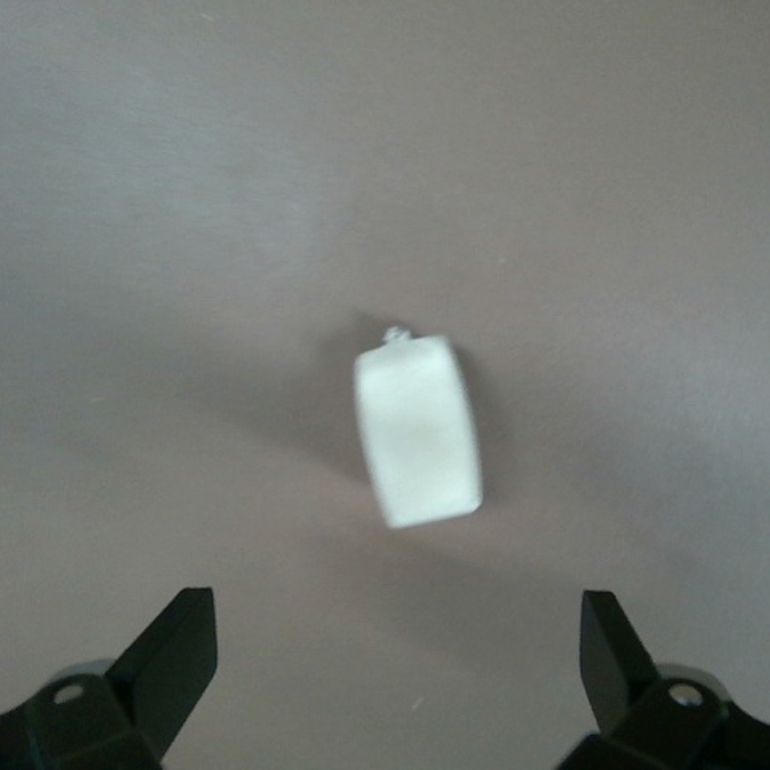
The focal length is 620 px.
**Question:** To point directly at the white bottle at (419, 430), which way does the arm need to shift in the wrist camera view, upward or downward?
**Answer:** up

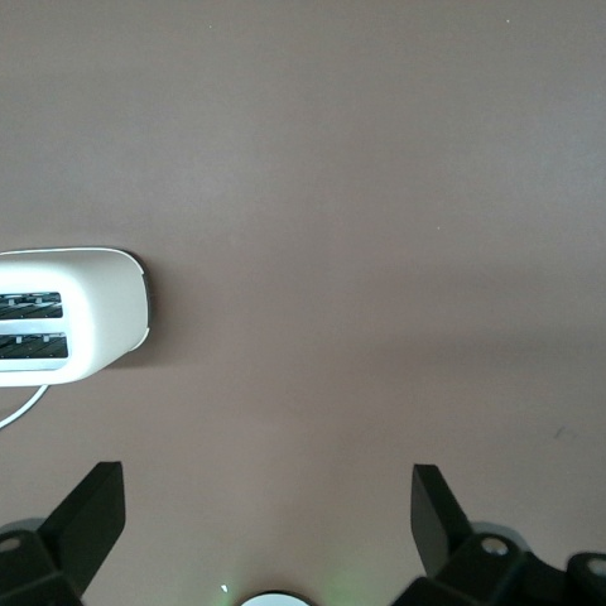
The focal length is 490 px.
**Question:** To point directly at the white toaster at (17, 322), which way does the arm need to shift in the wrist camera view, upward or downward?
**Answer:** up

